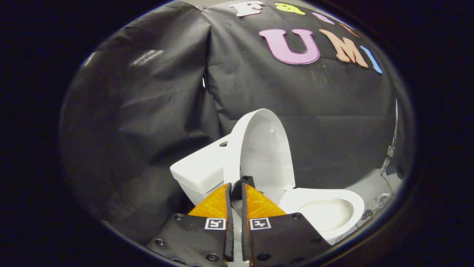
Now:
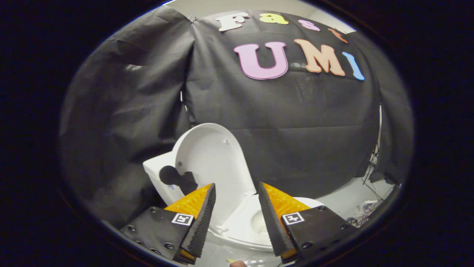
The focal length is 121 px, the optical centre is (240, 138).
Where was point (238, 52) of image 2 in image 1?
[264, 36]
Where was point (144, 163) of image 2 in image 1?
[172, 167]
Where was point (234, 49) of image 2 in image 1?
[259, 33]
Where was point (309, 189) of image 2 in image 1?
[338, 179]
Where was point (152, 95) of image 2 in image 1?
[171, 80]
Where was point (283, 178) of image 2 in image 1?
[315, 169]
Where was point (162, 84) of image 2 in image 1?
[182, 68]
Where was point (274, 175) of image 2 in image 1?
[307, 166]
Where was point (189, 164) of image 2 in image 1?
[243, 165]
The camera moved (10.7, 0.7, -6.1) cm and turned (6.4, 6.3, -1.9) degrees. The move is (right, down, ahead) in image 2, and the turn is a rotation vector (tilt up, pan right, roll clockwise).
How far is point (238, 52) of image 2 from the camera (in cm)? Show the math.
Match in image 1: (264, 36)
Lens distortion: too large to triangulate
Depth ≈ 52.4 cm
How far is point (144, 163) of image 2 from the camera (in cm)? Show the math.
Match in image 1: (172, 167)
Lens distortion: too large to triangulate
Depth ≈ 25.2 cm
